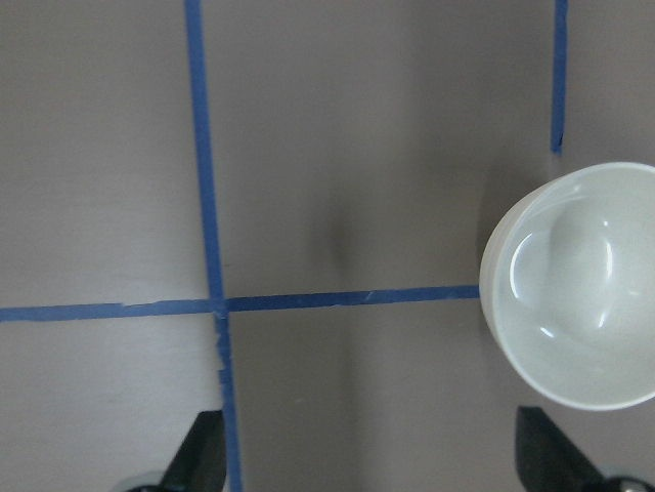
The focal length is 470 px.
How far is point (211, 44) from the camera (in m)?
0.30
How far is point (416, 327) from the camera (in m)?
0.34
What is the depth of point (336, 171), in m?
0.32
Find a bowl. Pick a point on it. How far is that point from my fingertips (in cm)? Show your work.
Where the fingertips would meet: at (367, 418), depth ≈ 16.0 cm
Bowl: at (567, 269), depth ≈ 34.6 cm
Forward = object depth - fingertip depth = 34.6 - 16.0 = 18.6 cm
Right of the fingertips ≈ 16.1 cm
Down from the fingertips ≈ -4.2 cm
Total distance = √(forward² + right² + down²) = √(18.6² + 16.1² + (-4.2)²) = 25.0 cm
